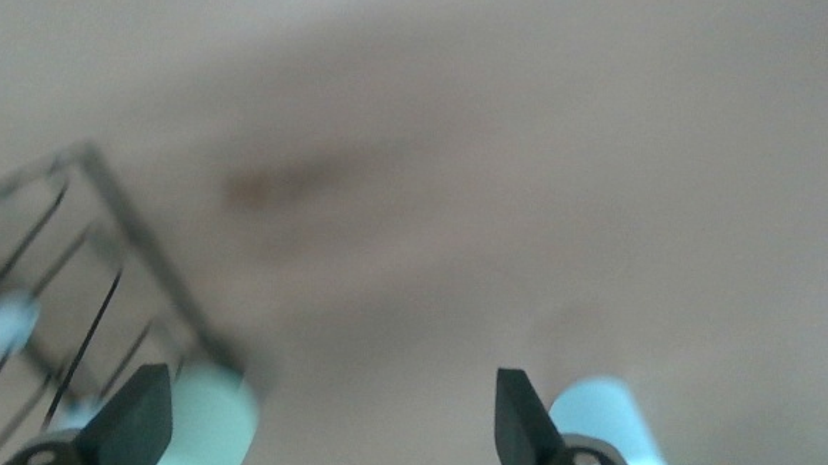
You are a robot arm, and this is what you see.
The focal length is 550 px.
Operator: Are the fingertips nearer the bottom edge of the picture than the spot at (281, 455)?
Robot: No
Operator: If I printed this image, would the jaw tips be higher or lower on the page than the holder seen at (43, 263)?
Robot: Lower
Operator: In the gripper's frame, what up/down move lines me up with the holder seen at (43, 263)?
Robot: Down by 3.1 centimeters
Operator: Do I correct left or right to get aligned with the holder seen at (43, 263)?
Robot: Left
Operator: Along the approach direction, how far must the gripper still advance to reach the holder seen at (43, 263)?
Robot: 24.5 centimeters
